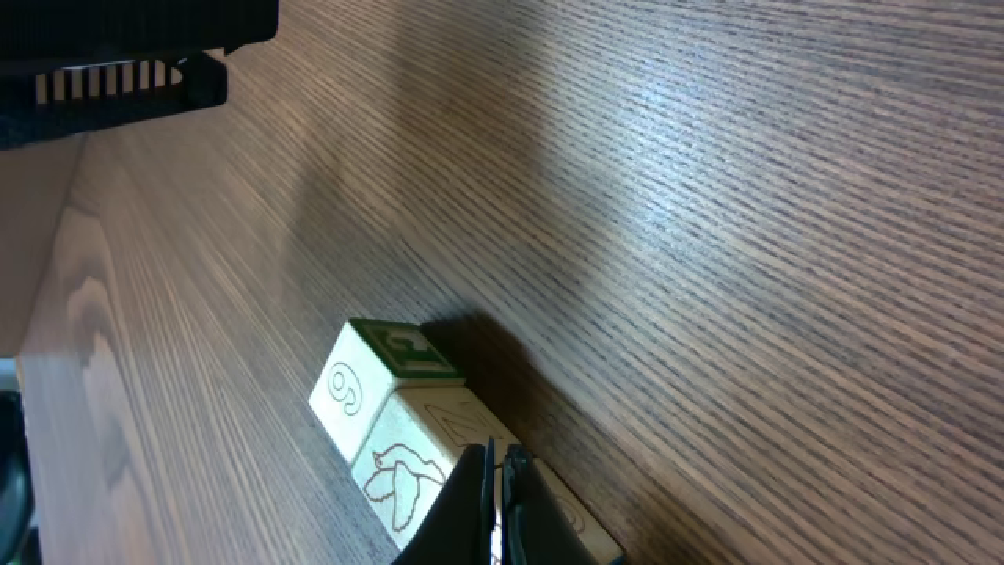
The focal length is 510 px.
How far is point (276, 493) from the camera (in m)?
0.21
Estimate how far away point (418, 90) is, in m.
0.19
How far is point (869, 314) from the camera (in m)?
0.10
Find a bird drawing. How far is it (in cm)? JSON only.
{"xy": [402, 468], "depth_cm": 12.5}
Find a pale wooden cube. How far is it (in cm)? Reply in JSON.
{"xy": [385, 360], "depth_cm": 13.6}
